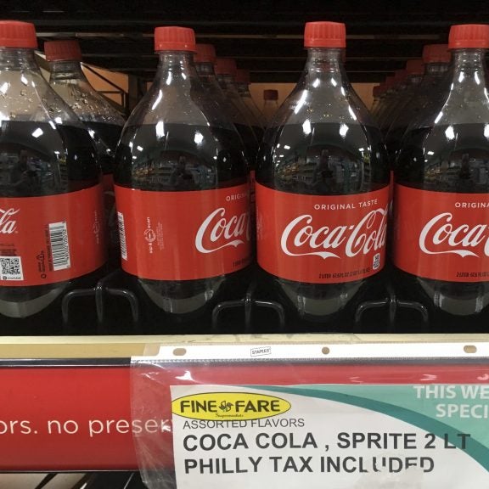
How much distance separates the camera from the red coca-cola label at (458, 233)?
The distance from the camera to the red coca-cola label at (458, 233) is 656 millimetres.
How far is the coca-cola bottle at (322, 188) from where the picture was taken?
The coca-cola bottle at (322, 188) lies at roughly 652 millimetres from the camera.
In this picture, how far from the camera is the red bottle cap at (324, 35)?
The camera's distance to the red bottle cap at (324, 35) comes out to 634 millimetres.
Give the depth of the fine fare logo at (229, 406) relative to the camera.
The camera depth at the fine fare logo at (229, 406) is 631 millimetres.
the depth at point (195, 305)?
The picture puts point (195, 305) at a depth of 693 millimetres.
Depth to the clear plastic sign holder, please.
The camera sees the clear plastic sign holder at a depth of 637 millimetres.
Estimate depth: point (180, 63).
The z-distance from the camera to point (180, 63) is 731 millimetres.
